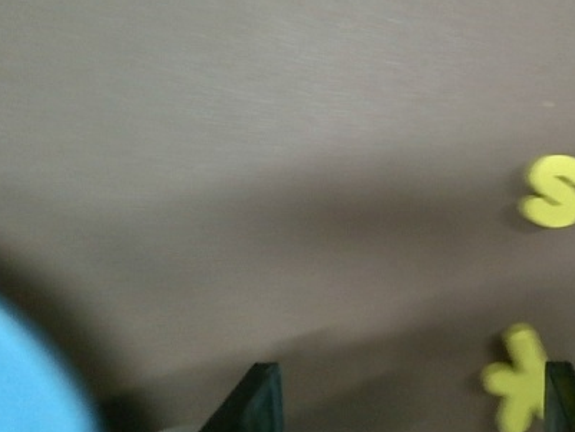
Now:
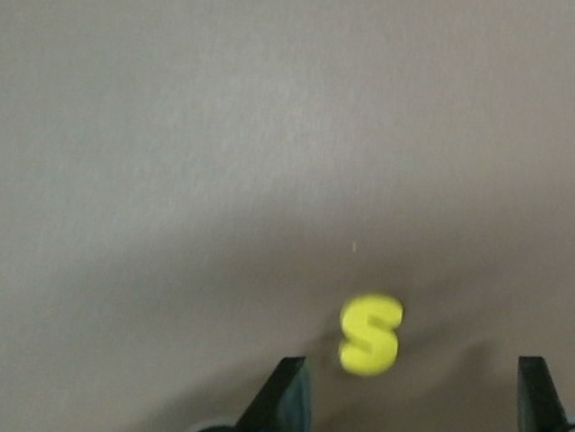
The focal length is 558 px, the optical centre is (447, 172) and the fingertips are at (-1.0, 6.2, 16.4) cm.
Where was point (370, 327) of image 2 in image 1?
[559, 184]
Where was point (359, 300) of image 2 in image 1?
[548, 159]
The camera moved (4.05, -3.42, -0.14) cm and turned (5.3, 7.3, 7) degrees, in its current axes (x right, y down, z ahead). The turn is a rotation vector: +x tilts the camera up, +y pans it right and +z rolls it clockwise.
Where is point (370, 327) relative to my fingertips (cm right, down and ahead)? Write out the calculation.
Same point in image 1: (559, 184)
Lens distortion: small
Corrected for the turn = (559, 184) rotated by (-5.3, -7.3, -7) degrees = (491, 226)
Shift in x = 491 − 370 = 121 px
Pixels from centre = 491 − 447 = 44 px
Depth = (focal length × move right − pixels from centre × move ahead) ÷ shift = (558 × 4.05 − 44 × (-0.14)) ÷ 121 = (2259.9 − (-6.16)) ÷ 121 = 2266.06 ÷ 121 = 18.7 cm
Right of the camera = (x − centre x) × depth ÷ focal length = (370 − 447) × 18.7 ÷ 558 = -2.6 cm
Down from the camera = (y − centre y) × depth ÷ focal length = (327 − 172) × 18.7 ÷ 558 = 5.2 cm
From the fingertips = (right, down, depth) − fingertips = (-2.6, 5.2, 18.7) − (-1.0, 6.2, 16.4) = (-1.6, -1.0, 2.3) cm
Between the fingers? no
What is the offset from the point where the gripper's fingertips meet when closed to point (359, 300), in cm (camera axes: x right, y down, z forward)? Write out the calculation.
Same point in image 1: (548, 159)
Lens distortion: small
Corrected for the turn = (548, 159) rotated by (-5.3, -7.3, -7) degrees = (477, 203)
Shift in x = 477 − 359 = 118 px
Pixels from centre = 477 − 447 = 30 px
Depth = (focal length × move right − pixels from centre × move ahead) ÷ shift = (558 × 4.05 − 30 × (-0.14)) ÷ 118 = (2259.9 − (-4.2)) ÷ 118 = 2264.1 ÷ 118 = 19.2 cm
Right of the camera = (x − centre x) × depth ÷ focal length = (359 − 447) × 19.2 ÷ 558 = -3.0 cm
Down from the camera = (y − centre y) × depth ÷ focal length = (300 − 172) × 19.2 ÷ 558 = 4.4 cm
From the fingertips = (right, down, depth) − fingertips = (-3.0, 4.4, 19.2) − (-1.0, 6.2, 16.4) = (-2.0, -1.8, 2.8) cm
Between the fingers? no
